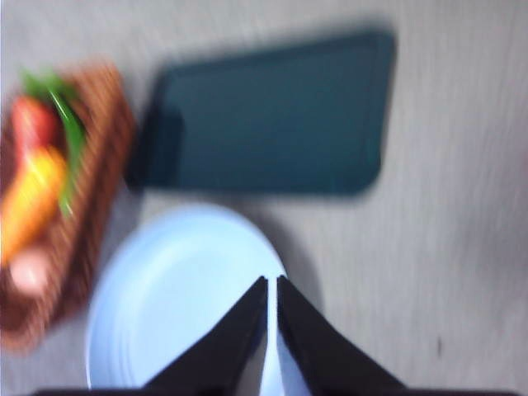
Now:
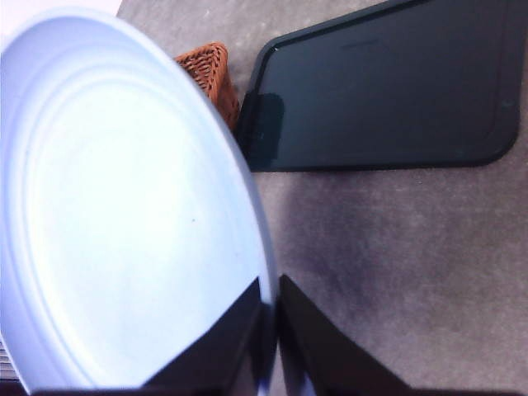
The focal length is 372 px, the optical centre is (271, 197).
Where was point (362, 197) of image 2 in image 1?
[254, 217]
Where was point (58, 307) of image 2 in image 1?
out of view
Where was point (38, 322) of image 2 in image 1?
out of view
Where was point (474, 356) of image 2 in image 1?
hidden
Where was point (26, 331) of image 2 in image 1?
out of view
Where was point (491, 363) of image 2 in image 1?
hidden
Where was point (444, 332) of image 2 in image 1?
hidden
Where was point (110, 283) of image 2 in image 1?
out of view
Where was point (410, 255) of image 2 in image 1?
[294, 273]
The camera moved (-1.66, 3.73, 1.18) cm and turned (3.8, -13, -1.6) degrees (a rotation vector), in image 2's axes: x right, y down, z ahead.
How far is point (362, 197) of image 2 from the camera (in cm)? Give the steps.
In image 1: (254, 217)
Lens distortion: small
With the camera's turn undone = (254, 217) rotated by (-3.8, 13, 1.6) degrees = (338, 243)
Disparity in y = 243 - 197 = 46 px
Pixels from centre = 243 - 197 = 46 px
Depth = (focal length · move down - pixels from centre · move ahead) / disparity = (372 · 3.73 - 46 · 1.18) / 46 = (1387.56 - 54.28) / 46 = 1333.28 / 46 = 29.0 cm
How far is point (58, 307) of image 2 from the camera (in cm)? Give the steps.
In image 1: out of view, so can't triangulate
Estimated depth ≈ 20.0 cm
